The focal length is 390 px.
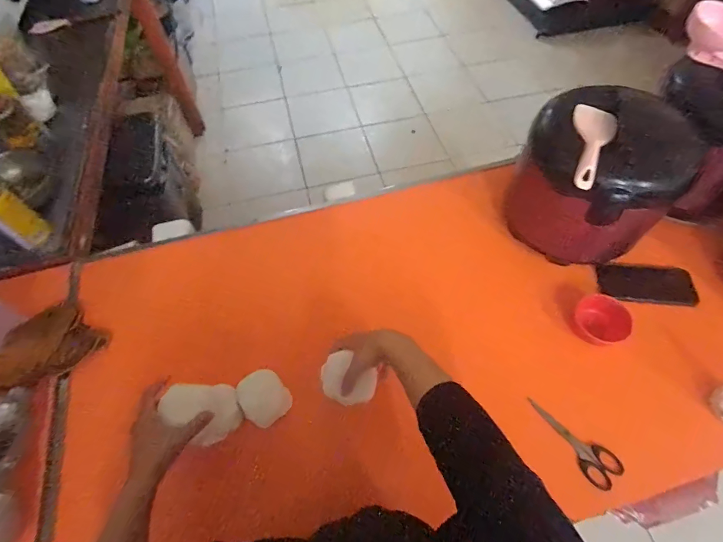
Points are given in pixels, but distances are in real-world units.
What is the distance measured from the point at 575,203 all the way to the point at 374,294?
0.47m

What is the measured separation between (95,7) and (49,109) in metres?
0.58

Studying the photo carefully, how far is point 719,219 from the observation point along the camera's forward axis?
31.39 inches

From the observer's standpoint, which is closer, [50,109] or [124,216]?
[50,109]

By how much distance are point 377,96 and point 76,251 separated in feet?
6.77

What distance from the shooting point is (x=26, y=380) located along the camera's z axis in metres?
0.64

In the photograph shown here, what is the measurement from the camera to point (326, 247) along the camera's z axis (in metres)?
0.94

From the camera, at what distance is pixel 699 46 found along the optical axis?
672 millimetres

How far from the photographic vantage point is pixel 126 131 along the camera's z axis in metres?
1.29

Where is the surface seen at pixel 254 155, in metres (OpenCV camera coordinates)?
(-0.633, -0.688, 2.318)

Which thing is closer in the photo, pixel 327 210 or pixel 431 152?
pixel 327 210

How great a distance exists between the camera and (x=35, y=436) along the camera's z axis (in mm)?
610

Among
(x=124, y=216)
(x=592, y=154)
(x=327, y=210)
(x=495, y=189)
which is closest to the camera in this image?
(x=592, y=154)

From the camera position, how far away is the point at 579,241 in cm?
74.6

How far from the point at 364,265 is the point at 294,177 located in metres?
1.58

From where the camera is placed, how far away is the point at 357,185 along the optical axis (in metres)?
2.25

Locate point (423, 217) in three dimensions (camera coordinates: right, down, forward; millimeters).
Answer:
(140, -121, 885)

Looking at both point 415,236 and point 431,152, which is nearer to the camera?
point 415,236

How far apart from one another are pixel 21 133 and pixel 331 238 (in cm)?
84.4

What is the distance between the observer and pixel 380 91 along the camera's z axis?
2.46 metres

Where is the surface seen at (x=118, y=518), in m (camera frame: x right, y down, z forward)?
(-0.297, 0.302, 0.478)

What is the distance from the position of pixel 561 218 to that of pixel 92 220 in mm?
1040

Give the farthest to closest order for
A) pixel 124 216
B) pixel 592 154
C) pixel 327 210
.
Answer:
pixel 124 216
pixel 327 210
pixel 592 154
